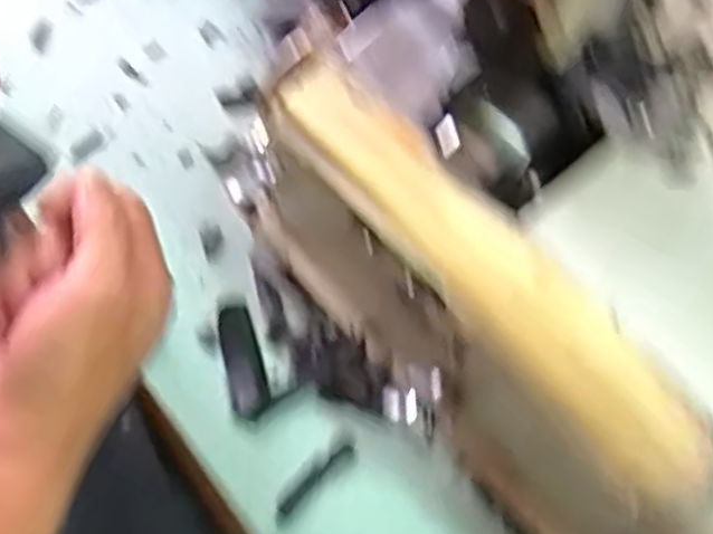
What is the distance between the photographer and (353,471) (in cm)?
43.9

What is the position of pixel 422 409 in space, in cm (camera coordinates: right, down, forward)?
(3.3, 7.1, 39.8)

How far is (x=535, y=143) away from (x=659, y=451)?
150 mm

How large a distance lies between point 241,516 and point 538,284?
214mm

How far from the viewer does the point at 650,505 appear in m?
0.306

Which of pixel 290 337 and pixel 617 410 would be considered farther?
pixel 290 337

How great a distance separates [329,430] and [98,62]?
0.290 m

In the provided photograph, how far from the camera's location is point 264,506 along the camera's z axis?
1.421 feet

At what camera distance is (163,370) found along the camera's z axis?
1.522ft

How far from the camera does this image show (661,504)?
0.996 ft

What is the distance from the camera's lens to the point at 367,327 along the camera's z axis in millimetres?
457

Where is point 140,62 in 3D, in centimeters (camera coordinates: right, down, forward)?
(-14.4, -13.7, 53.6)

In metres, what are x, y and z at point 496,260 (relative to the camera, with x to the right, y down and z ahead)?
(0.058, -0.003, 0.331)

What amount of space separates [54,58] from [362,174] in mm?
289

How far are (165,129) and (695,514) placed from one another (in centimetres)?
38.0

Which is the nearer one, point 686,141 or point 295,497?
point 686,141

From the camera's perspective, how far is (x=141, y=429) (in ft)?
1.508

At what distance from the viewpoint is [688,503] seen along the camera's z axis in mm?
299

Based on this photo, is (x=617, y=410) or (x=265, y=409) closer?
(x=617, y=410)

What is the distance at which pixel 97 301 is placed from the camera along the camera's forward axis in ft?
0.972

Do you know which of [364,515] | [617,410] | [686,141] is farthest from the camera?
[364,515]

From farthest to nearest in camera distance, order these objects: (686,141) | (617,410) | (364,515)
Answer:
1. (364,515)
2. (686,141)
3. (617,410)

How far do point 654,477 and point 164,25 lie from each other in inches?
16.60
